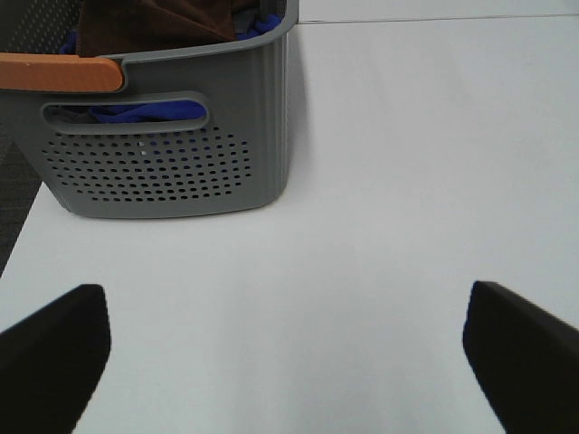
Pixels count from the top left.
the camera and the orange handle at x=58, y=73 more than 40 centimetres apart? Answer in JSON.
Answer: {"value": false}
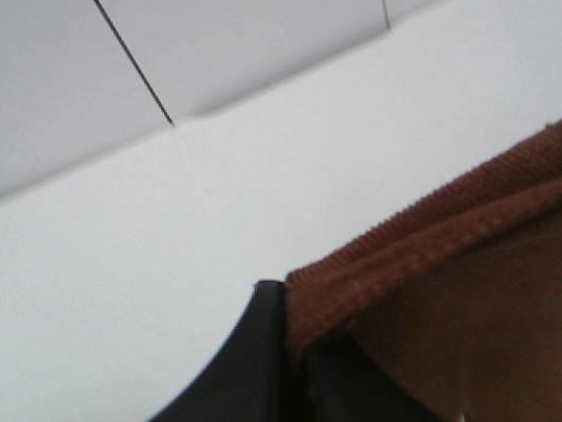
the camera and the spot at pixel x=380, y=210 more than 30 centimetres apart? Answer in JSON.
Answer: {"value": true}
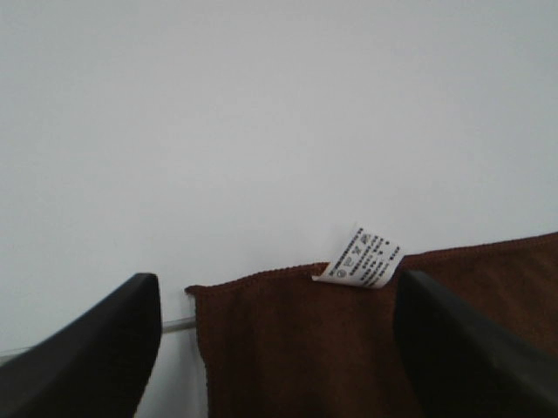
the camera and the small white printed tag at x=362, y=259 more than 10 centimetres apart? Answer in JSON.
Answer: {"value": true}
